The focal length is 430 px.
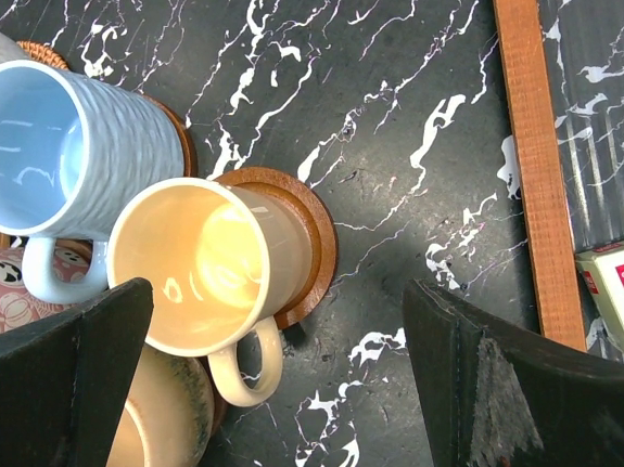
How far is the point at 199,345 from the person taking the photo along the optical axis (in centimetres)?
19.2

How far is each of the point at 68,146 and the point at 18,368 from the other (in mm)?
243

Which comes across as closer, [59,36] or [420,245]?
[420,245]

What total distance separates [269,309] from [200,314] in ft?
0.133

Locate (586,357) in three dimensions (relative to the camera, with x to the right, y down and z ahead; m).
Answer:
(0.052, 0.023, 0.081)

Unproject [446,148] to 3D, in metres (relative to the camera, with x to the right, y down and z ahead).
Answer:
(0.083, -0.052, 0.267)

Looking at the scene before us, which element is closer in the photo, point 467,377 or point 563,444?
point 563,444

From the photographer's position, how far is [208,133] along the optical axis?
0.978ft

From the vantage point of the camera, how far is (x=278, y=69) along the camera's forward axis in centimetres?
28.8

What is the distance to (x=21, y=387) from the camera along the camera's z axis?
2.91 inches

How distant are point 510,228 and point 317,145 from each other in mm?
131

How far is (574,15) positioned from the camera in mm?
252

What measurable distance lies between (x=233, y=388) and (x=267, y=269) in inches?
2.51

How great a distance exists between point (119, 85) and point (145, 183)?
0.111 m

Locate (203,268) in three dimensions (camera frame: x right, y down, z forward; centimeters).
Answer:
(-6.0, 1.9, 23.3)

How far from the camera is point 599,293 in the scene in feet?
0.735

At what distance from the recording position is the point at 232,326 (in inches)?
7.93

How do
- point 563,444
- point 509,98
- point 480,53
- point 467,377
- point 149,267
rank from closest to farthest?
1. point 563,444
2. point 467,377
3. point 149,267
4. point 509,98
5. point 480,53

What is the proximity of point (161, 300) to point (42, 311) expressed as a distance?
0.286ft

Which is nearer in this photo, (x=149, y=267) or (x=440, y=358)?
(x=440, y=358)

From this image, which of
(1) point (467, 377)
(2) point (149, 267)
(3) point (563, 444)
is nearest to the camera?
(3) point (563, 444)

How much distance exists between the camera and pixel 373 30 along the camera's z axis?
0.903ft

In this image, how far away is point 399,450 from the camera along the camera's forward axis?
0.275 metres
